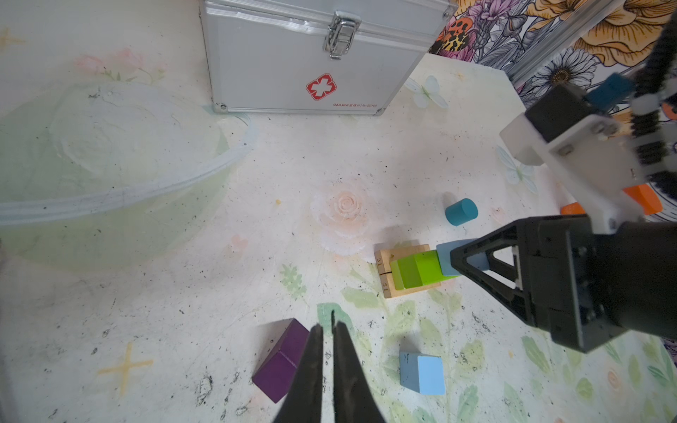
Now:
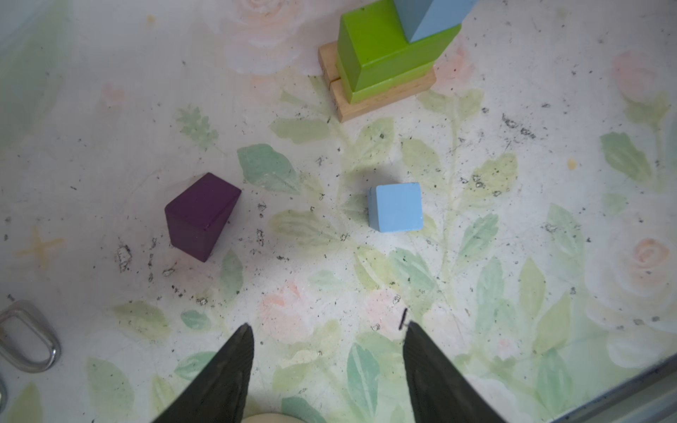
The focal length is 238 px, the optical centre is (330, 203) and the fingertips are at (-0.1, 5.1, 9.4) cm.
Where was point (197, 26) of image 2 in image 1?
[306, 214]
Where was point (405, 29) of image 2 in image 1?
[442, 269]
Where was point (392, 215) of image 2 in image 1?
[427, 381]
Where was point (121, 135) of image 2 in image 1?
[235, 274]
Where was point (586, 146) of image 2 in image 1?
[515, 342]
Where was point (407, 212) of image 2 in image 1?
[435, 380]
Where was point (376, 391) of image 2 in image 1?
out of view
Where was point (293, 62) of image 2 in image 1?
[359, 251]
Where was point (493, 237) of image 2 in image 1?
[476, 405]
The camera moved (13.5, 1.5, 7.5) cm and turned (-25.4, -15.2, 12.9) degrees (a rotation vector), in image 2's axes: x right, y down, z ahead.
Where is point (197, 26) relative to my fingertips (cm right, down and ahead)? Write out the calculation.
In image 1: (306, 214)
Lens distortion: small
Corrected for the turn = (306, 214) rotated by (25.4, 15.2, -12.9) degrees = (361, 101)
Shift in x = 361 - 197 = 164 px
Pixels from centre = 361 - 330 = 31 px
Depth = (focal length * move right - pixels from centre * move ahead) / shift = (238 * 13.5 - 31 * 7.5) / 164 = (3213 - 232.5) / 164 = 2980.5 / 164 = 18.2 cm
Right of the camera ~ -10.1 cm
Down from the camera ~ -12.7 cm
From the fingertips = (right, down, depth) - fingertips = (-10.1, -12.7, 18.2) - (-0.1, 5.1, 9.4) = (-10.0, -17.8, 8.8) cm
Between the fingers? no
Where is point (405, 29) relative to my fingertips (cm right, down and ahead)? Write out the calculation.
In image 1: (442, 269)
Lens distortion: small
Corrected for the turn = (442, 269) rotated by (25.4, 15.2, -12.9) degrees = (535, 124)
Shift in x = 535 - 405 = 130 px
Pixels from centre = 535 - 330 = 205 px
Depth = (focal length * move right - pixels from centre * move ahead) / shift = (238 * 13.5 - 205 * 7.5) / 130 = (3213 - 1537.5) / 130 = 1675.5 / 130 = 12.9 cm
Right of the camera ~ 4.1 cm
Down from the camera ~ -8.9 cm
From the fingertips = (right, down, depth) - fingertips = (4.1, -8.9, 12.9) - (-0.1, 5.1, 9.4) = (4.2, -14.0, 3.5) cm
Between the fingers? no
